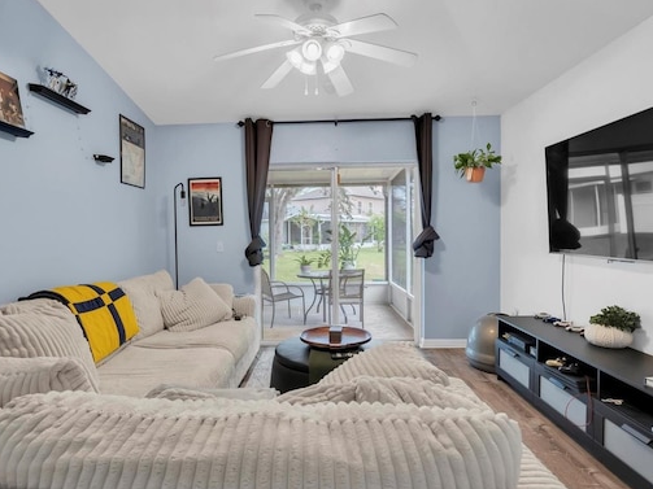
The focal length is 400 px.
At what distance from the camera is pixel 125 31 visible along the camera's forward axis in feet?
9.66

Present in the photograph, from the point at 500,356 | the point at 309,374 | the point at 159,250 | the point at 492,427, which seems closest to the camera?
the point at 492,427

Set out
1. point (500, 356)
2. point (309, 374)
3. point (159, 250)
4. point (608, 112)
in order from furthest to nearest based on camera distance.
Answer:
point (159, 250) > point (500, 356) > point (608, 112) > point (309, 374)

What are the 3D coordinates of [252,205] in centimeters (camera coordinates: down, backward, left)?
(-43, -438, 82)

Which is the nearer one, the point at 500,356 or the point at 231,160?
the point at 500,356

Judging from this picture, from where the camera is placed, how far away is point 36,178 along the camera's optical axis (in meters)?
2.45

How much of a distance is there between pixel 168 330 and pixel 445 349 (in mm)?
2914

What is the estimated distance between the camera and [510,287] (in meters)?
4.34

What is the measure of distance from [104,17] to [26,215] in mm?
1525

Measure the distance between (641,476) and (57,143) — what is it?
12.8 ft

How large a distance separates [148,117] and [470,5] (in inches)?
128

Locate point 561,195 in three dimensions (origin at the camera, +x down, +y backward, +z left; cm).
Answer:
(-39, -330, -184)

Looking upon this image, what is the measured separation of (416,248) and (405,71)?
179 centimetres

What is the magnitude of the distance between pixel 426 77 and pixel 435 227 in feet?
5.13

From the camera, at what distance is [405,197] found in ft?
16.8

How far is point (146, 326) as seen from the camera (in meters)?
3.02

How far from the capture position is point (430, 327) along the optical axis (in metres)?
4.53

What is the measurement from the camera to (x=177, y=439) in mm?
677

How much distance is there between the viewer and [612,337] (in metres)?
2.68

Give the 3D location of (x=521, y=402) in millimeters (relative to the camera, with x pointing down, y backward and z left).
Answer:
(1185, -3084, -1445)

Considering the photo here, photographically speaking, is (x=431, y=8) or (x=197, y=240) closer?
(x=431, y=8)

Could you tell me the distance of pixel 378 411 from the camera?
77 cm

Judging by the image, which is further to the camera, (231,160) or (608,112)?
(231,160)
